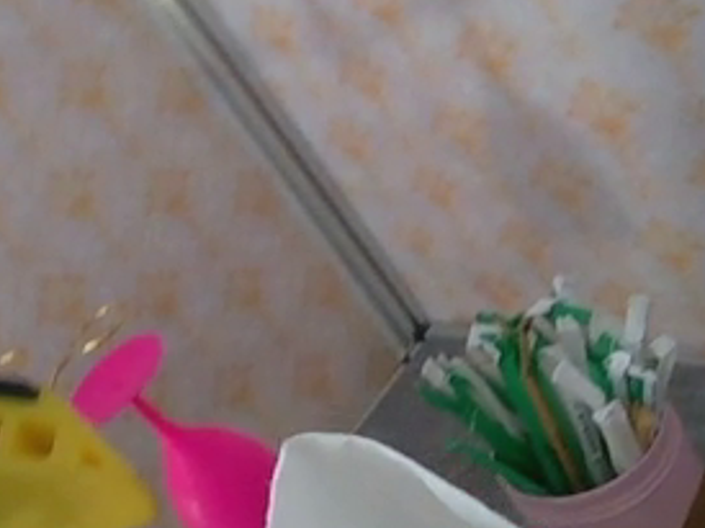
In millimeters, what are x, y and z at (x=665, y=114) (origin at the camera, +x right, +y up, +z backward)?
(202, 97, -678)

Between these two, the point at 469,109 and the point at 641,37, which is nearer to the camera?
the point at 641,37

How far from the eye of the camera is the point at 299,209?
1.01 metres

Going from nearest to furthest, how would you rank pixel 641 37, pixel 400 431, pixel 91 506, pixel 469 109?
pixel 91 506
pixel 641 37
pixel 469 109
pixel 400 431

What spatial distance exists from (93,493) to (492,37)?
1.848 feet

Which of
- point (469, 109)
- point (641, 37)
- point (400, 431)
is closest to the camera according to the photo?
point (641, 37)

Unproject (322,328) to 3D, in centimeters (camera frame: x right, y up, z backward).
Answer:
(-3.2, -6.7, -103.9)

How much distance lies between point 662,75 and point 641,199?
0.12 metres

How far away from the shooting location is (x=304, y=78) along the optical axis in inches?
35.66

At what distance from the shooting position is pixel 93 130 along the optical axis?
87.6 cm

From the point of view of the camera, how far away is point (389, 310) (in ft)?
3.50

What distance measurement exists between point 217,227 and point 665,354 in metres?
0.53

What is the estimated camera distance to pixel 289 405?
1019 millimetres

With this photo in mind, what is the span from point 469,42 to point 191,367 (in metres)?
0.41

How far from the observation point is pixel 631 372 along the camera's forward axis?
0.51 m

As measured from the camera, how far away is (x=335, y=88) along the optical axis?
887mm

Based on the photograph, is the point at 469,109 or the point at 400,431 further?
the point at 400,431

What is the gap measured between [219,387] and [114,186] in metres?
0.22

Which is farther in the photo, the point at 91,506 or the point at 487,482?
the point at 487,482

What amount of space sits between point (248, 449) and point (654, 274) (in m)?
0.35

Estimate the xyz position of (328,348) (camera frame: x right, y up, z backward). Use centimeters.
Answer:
(-2.7, -8.9, -104.5)

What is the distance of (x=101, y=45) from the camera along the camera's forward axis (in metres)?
0.88

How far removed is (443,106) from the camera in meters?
0.81
